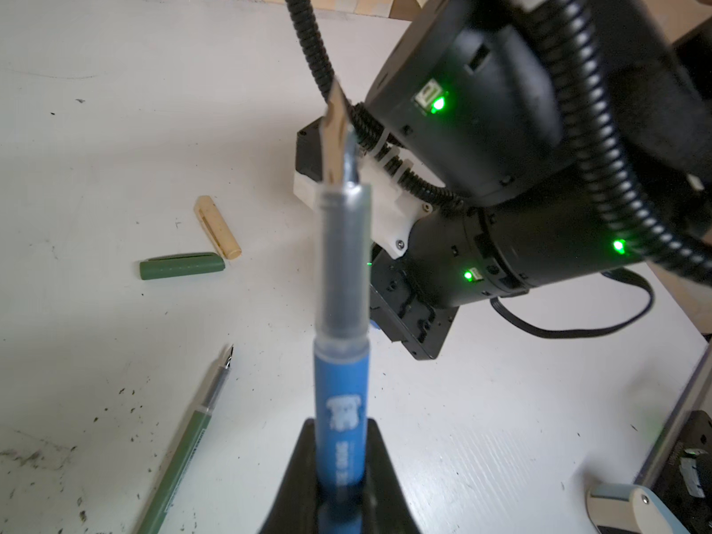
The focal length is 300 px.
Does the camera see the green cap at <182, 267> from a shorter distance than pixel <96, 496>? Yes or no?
no
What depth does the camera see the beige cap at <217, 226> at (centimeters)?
roughly 24.7 cm
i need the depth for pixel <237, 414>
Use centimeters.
roughly 20.7 cm
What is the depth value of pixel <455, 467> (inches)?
roughly 10.0 in
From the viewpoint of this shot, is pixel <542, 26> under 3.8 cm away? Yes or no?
no
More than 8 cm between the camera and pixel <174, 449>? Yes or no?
yes
